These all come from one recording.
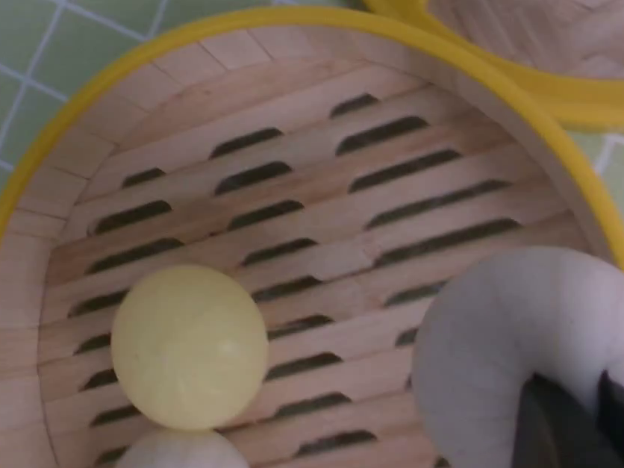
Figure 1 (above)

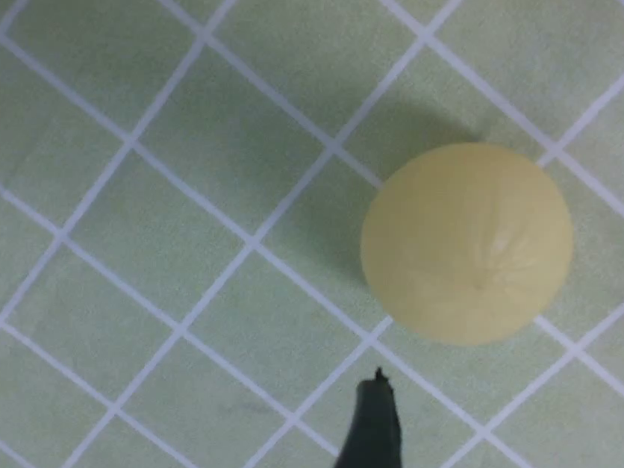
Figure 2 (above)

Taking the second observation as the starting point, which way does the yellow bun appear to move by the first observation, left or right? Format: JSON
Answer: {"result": "left"}
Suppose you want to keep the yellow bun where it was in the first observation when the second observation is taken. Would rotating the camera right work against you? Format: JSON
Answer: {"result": "no"}
